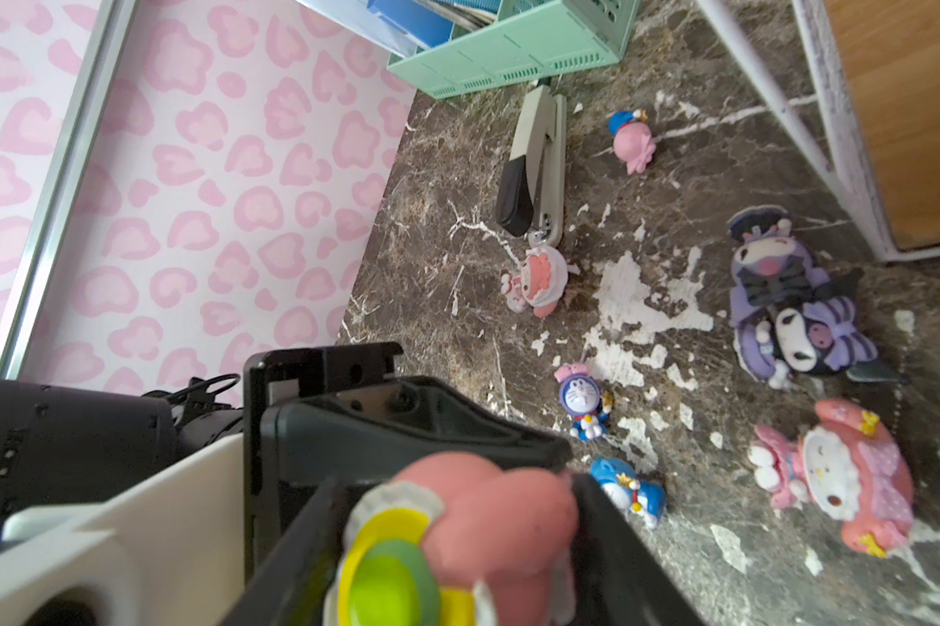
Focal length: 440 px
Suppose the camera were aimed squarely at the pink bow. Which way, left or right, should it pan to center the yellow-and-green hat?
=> left
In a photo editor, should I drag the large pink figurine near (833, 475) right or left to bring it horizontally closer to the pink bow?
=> left
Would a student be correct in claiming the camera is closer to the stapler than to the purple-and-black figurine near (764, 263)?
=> no
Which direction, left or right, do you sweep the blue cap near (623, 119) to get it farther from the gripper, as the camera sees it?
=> right
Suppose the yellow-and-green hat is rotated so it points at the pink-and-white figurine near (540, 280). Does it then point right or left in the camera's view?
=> right
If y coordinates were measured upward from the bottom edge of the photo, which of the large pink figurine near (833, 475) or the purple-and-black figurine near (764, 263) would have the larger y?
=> the purple-and-black figurine
